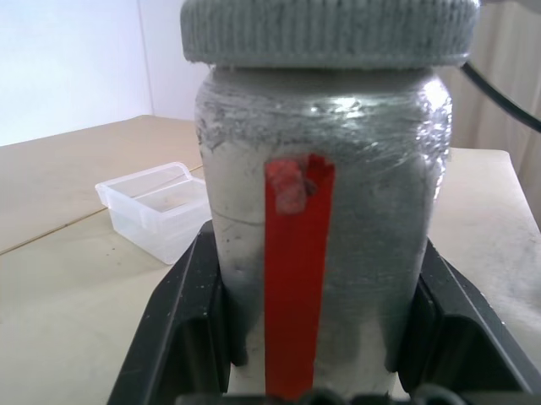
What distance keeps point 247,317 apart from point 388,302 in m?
0.027

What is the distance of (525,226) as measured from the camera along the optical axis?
0.314 m

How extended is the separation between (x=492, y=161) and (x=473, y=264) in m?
0.339

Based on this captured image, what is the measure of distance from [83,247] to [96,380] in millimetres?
147

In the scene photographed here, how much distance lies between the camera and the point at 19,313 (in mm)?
203

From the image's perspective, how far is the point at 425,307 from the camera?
0.206 ft

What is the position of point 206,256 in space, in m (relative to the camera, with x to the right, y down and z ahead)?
(-0.014, 0.012, 0.072)

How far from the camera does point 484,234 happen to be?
29.9cm

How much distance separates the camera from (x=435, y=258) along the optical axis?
73 millimetres

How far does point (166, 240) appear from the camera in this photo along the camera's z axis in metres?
0.247

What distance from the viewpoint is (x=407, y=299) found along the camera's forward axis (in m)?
0.064

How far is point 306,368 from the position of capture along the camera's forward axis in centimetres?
6.5

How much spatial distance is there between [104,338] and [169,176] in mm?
184

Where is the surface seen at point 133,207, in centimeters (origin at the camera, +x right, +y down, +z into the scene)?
(-10.6, 0.4, 25.3)

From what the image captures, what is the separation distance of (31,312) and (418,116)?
245 millimetres

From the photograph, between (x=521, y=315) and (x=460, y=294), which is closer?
(x=460, y=294)

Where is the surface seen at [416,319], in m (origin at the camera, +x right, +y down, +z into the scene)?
(0.029, 0.023, 0.066)

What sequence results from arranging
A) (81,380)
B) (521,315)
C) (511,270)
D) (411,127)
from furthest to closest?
(511,270)
(521,315)
(81,380)
(411,127)

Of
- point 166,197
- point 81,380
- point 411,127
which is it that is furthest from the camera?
point 166,197

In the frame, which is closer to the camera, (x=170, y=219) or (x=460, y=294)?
(x=460, y=294)

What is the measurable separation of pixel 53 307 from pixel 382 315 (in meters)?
0.223

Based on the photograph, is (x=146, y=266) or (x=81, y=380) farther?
(x=146, y=266)

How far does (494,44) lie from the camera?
81.4cm
